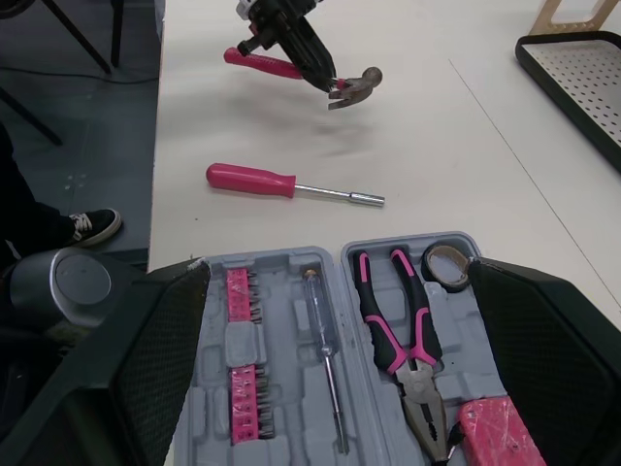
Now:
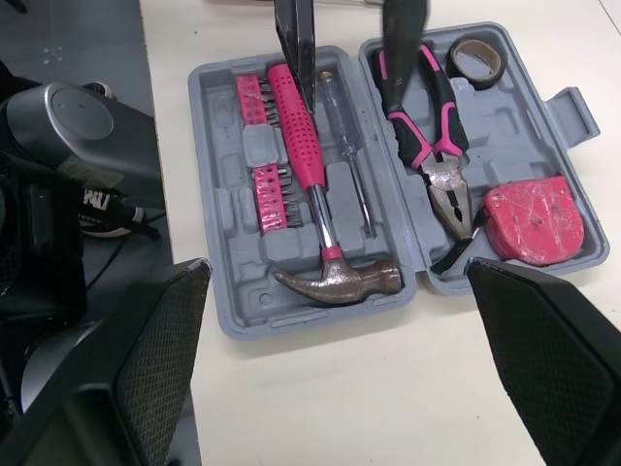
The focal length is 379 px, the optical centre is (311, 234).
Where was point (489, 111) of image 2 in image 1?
[461, 315]
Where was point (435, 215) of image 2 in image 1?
[409, 431]
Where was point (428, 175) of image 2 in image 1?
[402, 384]
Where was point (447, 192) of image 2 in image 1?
[421, 405]
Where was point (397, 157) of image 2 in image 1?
[372, 363]
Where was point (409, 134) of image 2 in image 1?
[385, 339]
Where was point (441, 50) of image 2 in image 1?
[415, 254]
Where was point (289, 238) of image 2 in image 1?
[259, 451]
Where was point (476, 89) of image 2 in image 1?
[449, 292]
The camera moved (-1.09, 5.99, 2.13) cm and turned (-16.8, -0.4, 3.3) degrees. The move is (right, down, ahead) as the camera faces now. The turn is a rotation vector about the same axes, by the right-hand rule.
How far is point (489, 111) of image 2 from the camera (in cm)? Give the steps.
In image 1: (461, 315)
Lens distortion: small
With the camera's turn undone = (461, 315) rotated by (16.8, 0.4, -3.3) degrees = (463, 194)
Parallax in y = 194 − 111 = 83 px
Pixels from centre = 194 − 234 = -40 px
Depth = (focal length × move down − pixels from centre × move ahead) / parallax = (379 × 5.99 − (-40) × 2.13) / 83 = (2270.21 − (-85.2)) / 83 = 2355.41 / 83 = 28.4 cm
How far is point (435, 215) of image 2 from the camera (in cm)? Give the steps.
In image 1: (409, 431)
Lens distortion: small
With the camera's turn undone = (409, 431) rotated by (16.8, 0.4, -3.3) degrees = (409, 300)
Parallax in y = 300 − 215 = 85 px
Pixels from centre = 300 − 234 = 66 px
Depth = (focal length × move down − pixels from centre × move ahead) / parallax = (379 × 5.99 − 66 × 2.13) / 85 = (2270.21 − 140.58) / 85 = 2129.63 / 85 = 25.1 cm
